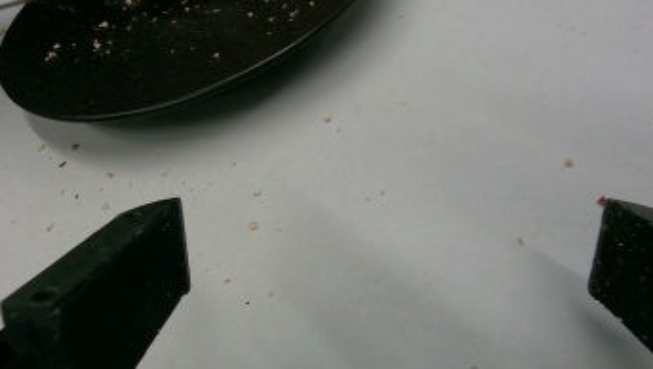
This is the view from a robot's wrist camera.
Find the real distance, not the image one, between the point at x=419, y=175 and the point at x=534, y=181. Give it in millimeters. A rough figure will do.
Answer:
approximately 35mm
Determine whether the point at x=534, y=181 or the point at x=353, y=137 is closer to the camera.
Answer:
the point at x=534, y=181
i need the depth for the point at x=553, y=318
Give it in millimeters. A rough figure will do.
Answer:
approximately 101mm
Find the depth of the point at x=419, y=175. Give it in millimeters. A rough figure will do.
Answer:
approximately 135mm
